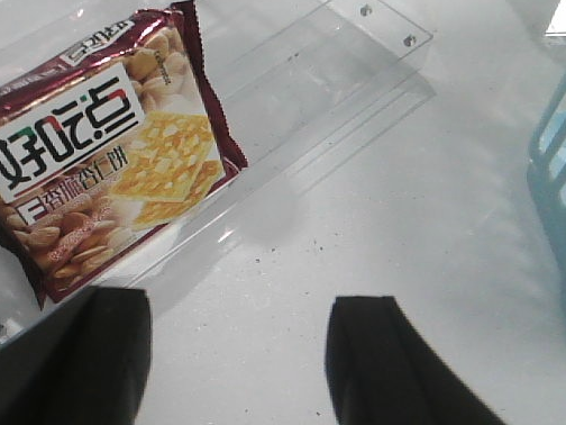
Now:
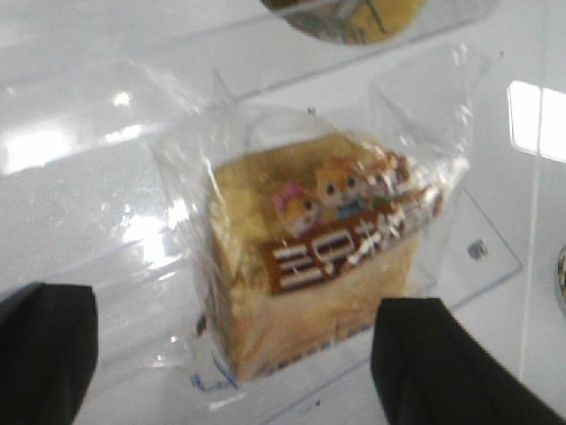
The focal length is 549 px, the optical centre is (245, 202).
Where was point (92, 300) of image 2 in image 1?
on the gripper
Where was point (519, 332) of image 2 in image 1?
out of view
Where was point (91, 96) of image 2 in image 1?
out of view
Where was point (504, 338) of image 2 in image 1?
out of view
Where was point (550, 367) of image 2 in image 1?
[478, 7]
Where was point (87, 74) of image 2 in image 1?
out of view
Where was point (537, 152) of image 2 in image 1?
out of view
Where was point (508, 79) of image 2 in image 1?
out of view
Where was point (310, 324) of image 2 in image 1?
out of view
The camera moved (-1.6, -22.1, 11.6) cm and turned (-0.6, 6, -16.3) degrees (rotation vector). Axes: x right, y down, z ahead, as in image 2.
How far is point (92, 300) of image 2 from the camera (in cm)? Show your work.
In image 1: it moves with the camera, so can't triangulate
Depth ~ 10.8 cm
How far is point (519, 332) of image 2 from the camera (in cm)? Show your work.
In image 1: out of view, so can't triangulate
Depth ~ 37.0 cm
